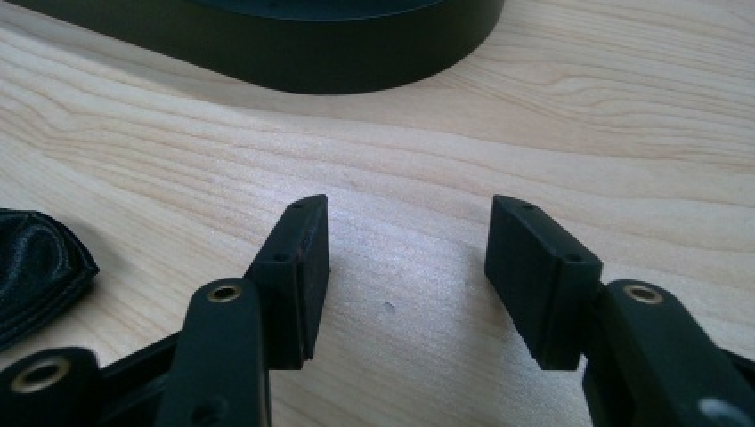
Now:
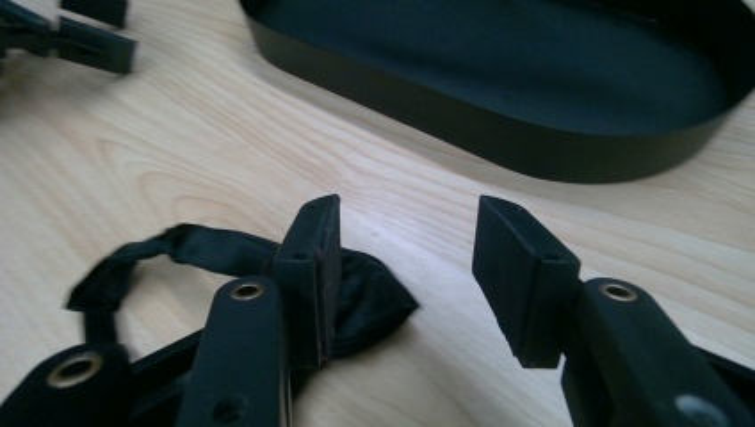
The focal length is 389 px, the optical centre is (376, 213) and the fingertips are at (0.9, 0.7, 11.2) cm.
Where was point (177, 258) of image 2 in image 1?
out of view
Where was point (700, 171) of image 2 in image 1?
[473, 66]
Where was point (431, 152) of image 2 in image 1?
[169, 76]
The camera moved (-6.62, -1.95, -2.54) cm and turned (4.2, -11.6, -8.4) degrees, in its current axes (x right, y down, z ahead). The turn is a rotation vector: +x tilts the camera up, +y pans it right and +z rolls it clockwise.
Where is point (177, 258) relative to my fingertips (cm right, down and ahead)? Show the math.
Match in image 1: out of view, so can't triangulate
Depth: about 15.3 cm
Right of the camera = (x - centre x) * depth / focal length = (177 - 376) * 15.3 / 389 = -7.8 cm
Down from the camera = (y - centre y) * depth / focal length = (258 - 213) * 15.3 / 389 = 1.8 cm
Offset = (right, down, depth) - fingertips = (-7.8, 1.8, 15.3) - (0.9, 0.7, 11.2) = (-8.7, 1.1, 4.1) cm
Would closing now pinch that exact spot? no
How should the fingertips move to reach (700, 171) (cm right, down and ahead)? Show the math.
Match in image 1: (473, 66)
Lens distortion: small
With the camera's turn undone = (473, 66) rotated by (-4.2, 11.6, 8.4) degrees = (579, 110)
Parallax in x = 579 - 700 = -121 px
Pixels from centre = 579 - 376 = 203 px
Depth = (focal length * move right - pixels from centre * move ahead) / parallax = (389 * (-6.62) - 203 * (-2.54)) / (-121) = (-2575.18 - (-515.62)) / (-121) = -2059.56 / (-121) = 17.0 cm
Right of the camera = (x - centre x) * depth / focal length = (700 - 376) * 17.0 / 389 = 14.2 cm
Down from the camera = (y - centre y) * depth / focal length = (171 - 213) * 17.0 / 389 = -1.8 cm
Offset = (right, down, depth) - fingertips = (14.2, -1.8, 17.0) - (0.9, 0.7, 11.2) = (13.3, -2.5, 5.8) cm
Would closing now pinch that exact spot? no
